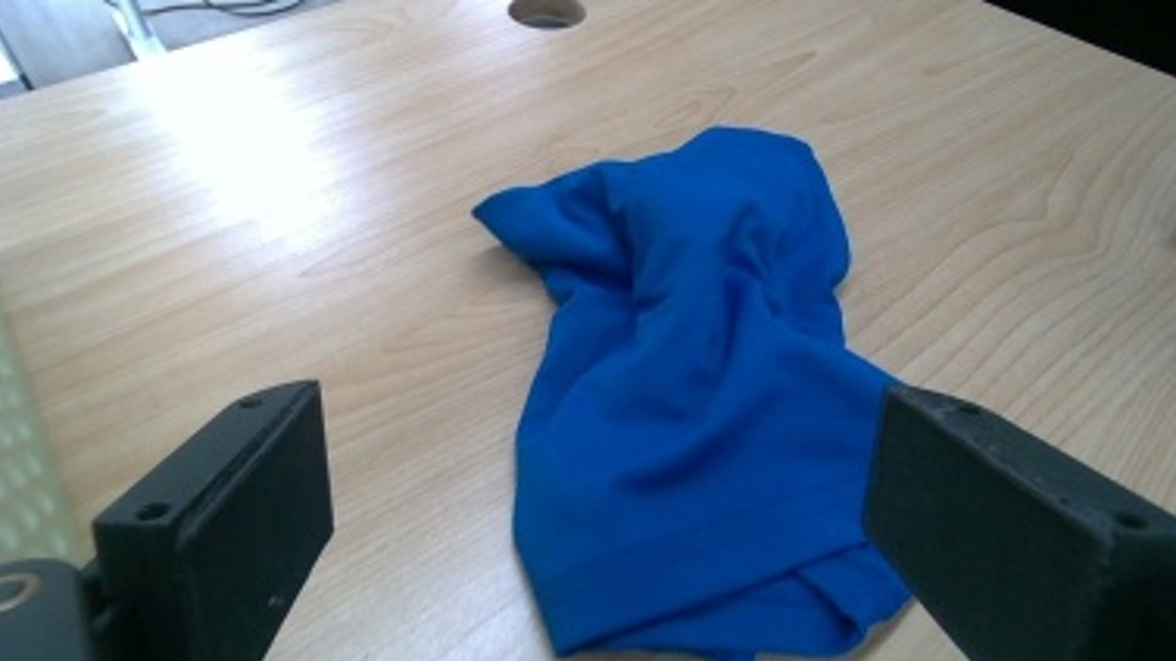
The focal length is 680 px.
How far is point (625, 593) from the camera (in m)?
0.175
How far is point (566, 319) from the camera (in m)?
0.243
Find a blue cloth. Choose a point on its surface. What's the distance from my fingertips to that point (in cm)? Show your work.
Where the fingertips would meet: pixel (600, 413), depth ≈ 11.2 cm
Blue cloth: pixel (703, 413), depth ≈ 20.1 cm
Forward = object depth - fingertip depth = 20.1 - 11.2 = 8.9 cm
Right of the fingertips ≈ 3.9 cm
Down from the fingertips ≈ 0.5 cm
Distance = √(forward² + right² + down²) = √(8.9² + 3.9² + 0.5²) = 9.7 cm
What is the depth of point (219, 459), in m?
0.074
